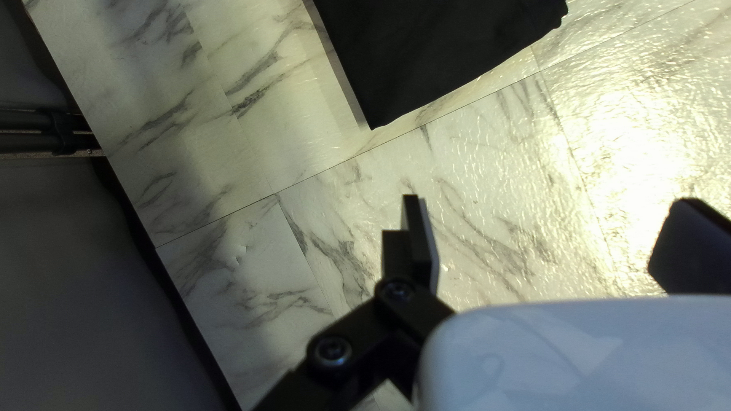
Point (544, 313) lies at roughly 80 millimetres from the camera.
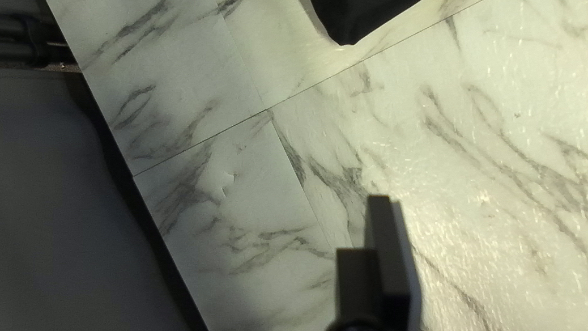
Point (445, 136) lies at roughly 535 millimetres from the camera.
